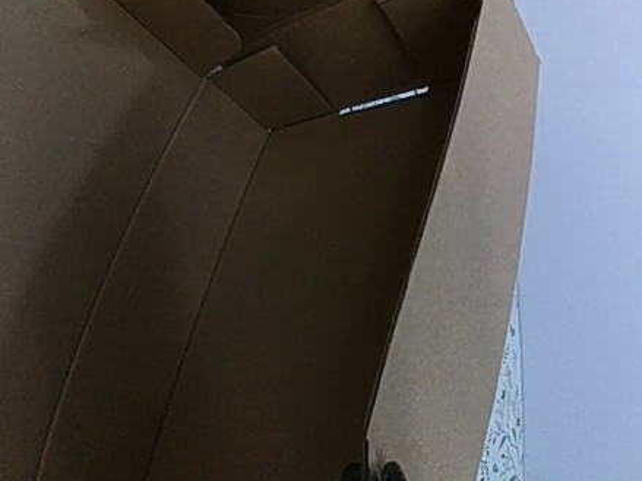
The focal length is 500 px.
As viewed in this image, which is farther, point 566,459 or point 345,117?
point 566,459

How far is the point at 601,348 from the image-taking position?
60.4 centimetres

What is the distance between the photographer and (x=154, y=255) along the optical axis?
240 millimetres

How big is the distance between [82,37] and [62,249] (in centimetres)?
10.1

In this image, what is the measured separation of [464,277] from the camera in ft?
0.442

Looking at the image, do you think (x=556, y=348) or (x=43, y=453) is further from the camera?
(x=556, y=348)

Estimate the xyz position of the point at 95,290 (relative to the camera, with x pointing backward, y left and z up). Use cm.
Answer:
(-21.8, 10.6, -2.4)

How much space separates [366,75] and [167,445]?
20.3 centimetres

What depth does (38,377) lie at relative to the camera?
195 millimetres

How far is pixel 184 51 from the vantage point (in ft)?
0.802

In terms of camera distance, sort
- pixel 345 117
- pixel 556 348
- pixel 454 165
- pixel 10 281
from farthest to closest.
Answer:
pixel 556 348 > pixel 345 117 > pixel 10 281 > pixel 454 165

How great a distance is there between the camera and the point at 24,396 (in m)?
0.189

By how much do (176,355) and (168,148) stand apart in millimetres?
105

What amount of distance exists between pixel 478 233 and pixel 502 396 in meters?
0.565

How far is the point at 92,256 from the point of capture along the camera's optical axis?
218mm

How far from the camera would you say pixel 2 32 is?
179mm

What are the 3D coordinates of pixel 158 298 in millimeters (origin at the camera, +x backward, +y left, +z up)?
(-240, 81, -29)

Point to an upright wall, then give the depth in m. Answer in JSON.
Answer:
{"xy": [458, 243], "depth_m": 0.134}
